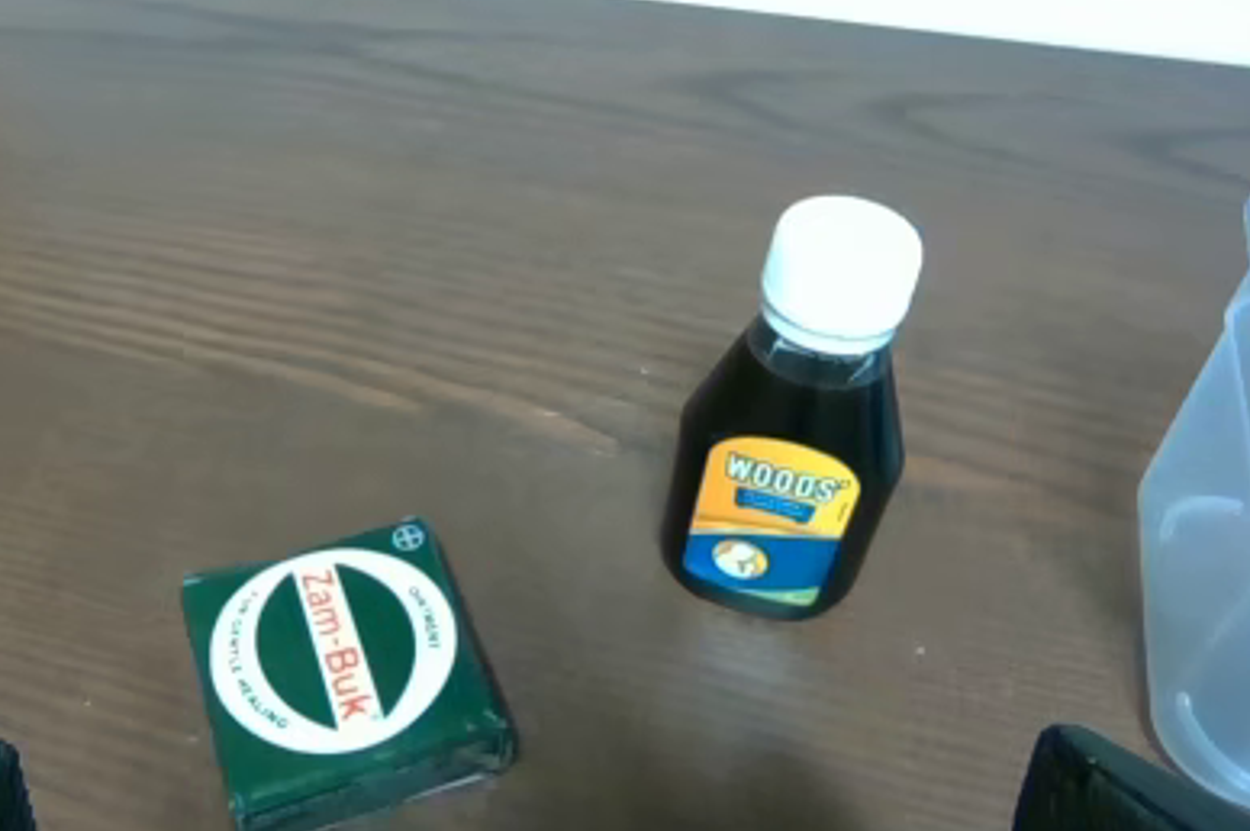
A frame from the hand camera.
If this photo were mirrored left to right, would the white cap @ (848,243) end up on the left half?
yes

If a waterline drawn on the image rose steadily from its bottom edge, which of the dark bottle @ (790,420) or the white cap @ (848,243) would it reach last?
the white cap

